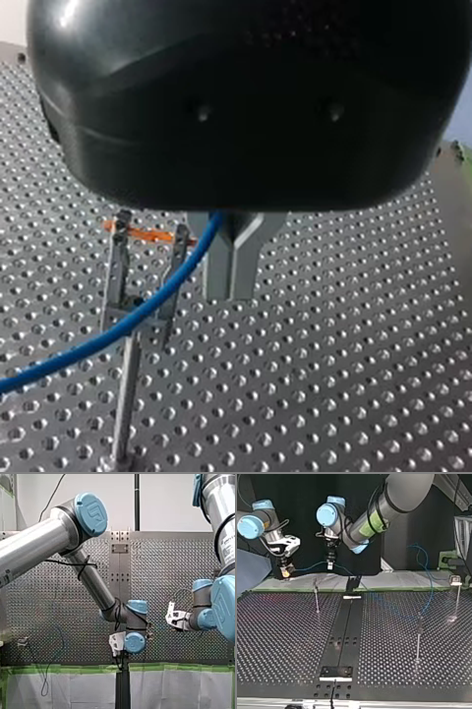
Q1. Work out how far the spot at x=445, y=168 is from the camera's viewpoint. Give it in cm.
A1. Roughly 73.1 cm.

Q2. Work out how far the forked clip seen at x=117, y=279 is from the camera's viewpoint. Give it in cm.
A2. Roughly 24.8 cm.

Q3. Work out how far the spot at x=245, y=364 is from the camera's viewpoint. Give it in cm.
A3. Roughly 40.8 cm.

